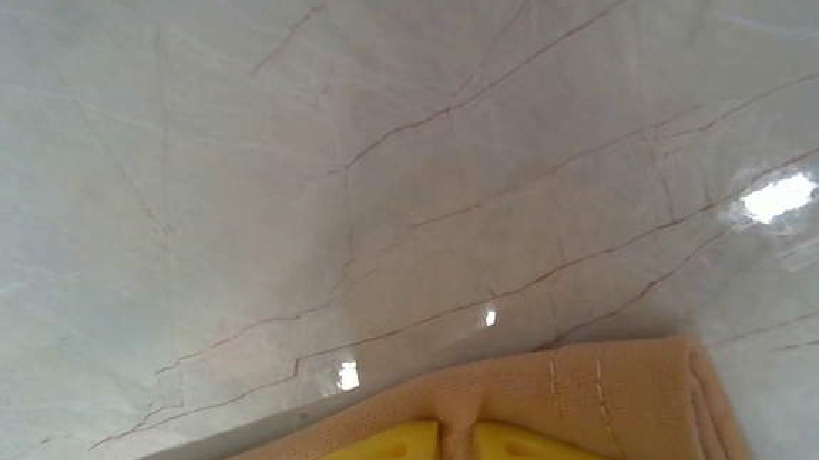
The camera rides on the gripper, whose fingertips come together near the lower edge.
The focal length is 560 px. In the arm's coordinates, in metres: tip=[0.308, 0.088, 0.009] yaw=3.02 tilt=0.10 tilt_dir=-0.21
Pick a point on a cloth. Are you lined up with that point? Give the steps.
Cloth: pixel (644, 402)
Going straight down, the gripper lands at: (458, 447)
Offset right in the image ~ 0.026 m
Offset up in the image ~ 0.016 m
Image right, in the arm's axes = (cos(yaw), sin(yaw)) = (cos(3.02), sin(3.02)) = (-0.993, 0.121)
Image up, in the arm's axes = (-sin(yaw), cos(yaw)) = (-0.121, -0.993)
Move = offset right * image right + offset up * image up = 0.026 * (-0.993, 0.121) + 0.016 * (-0.121, -0.993) = (-0.028, -0.013) m
Goal = tip + move = (0.308, 0.088) + (-0.028, -0.013) = (0.280, 0.075) m
Length of the move = sqrt((-0.028)**2 + (-0.013)**2) = 0.031 m
Lined up (within 0.02 m)? 0.031 >= 0.02, so no
